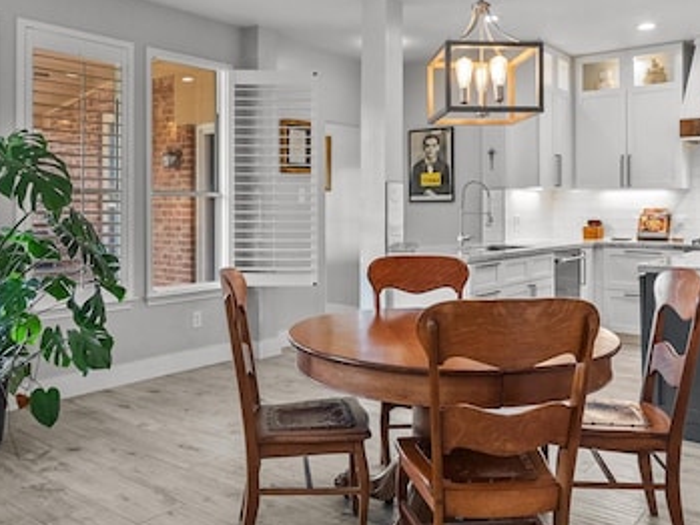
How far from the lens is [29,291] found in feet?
10.5

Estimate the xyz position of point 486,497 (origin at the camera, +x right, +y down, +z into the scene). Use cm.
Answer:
(36, 63, 191)

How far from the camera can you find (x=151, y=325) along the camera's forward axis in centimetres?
496

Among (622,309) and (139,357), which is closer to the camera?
(139,357)

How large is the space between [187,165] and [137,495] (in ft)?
9.58

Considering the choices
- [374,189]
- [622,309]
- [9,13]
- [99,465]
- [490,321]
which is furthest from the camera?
[622,309]

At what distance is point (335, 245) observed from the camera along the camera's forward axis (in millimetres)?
6956

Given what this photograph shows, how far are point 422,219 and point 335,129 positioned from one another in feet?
4.12

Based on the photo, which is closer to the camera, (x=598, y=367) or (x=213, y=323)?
(x=598, y=367)

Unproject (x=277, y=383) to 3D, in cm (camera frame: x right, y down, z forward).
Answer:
(-50, 83, 487)

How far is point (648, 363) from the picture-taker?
9.08ft

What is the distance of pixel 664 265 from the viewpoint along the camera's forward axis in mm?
3782

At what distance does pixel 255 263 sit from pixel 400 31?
205 cm

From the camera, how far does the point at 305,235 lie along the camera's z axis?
5326 mm

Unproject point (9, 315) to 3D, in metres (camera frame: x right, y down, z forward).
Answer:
(-1.55, 0.24, 3.15)

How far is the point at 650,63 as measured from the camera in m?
6.22

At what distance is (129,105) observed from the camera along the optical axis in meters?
4.69

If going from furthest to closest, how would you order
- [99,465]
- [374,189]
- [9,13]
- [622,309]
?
1. [622,309]
2. [374,189]
3. [9,13]
4. [99,465]

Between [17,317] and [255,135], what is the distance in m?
2.54

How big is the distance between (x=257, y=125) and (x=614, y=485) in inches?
147

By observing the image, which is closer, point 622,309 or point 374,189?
point 374,189

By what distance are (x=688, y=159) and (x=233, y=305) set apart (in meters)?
5.37

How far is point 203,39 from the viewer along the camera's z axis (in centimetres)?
528
